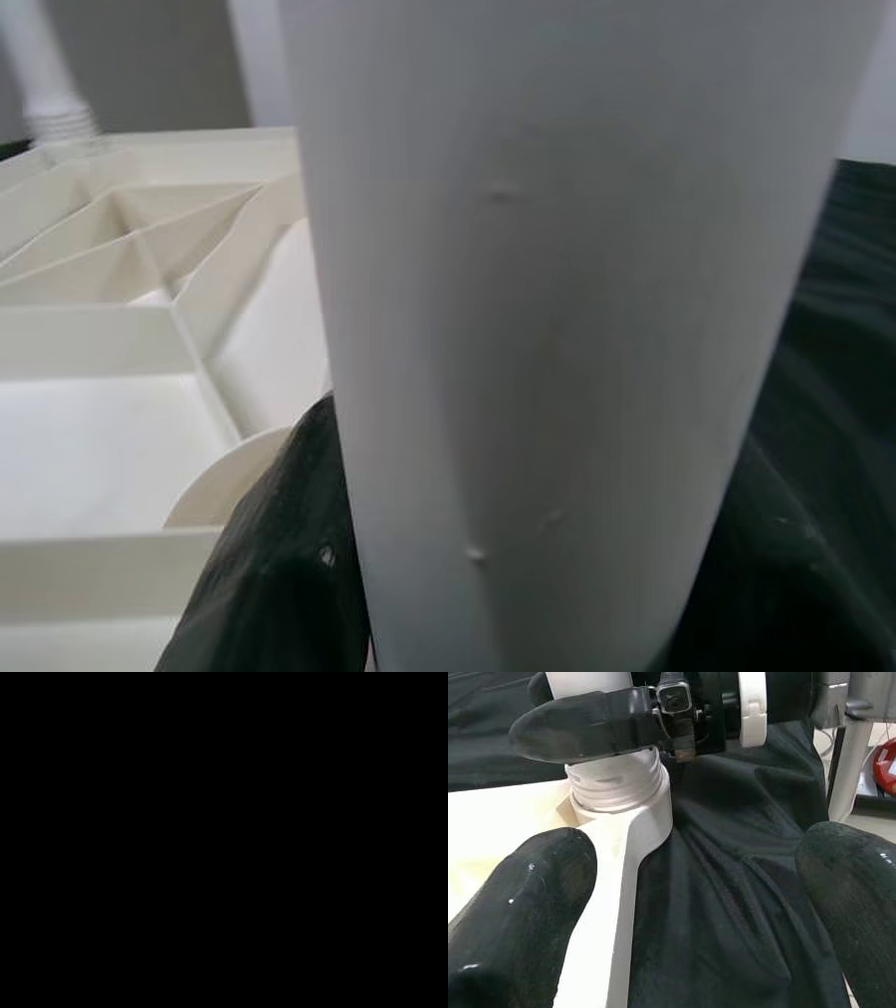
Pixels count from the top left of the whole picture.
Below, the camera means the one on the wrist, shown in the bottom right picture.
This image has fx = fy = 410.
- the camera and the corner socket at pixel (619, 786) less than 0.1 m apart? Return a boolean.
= false
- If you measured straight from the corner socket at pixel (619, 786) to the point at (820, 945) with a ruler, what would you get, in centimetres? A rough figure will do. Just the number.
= 12
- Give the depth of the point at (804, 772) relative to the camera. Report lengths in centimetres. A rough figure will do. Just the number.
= 26
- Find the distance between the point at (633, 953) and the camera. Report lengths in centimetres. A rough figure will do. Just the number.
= 18
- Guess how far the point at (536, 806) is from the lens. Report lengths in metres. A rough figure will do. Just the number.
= 0.23
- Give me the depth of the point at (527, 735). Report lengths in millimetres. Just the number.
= 159
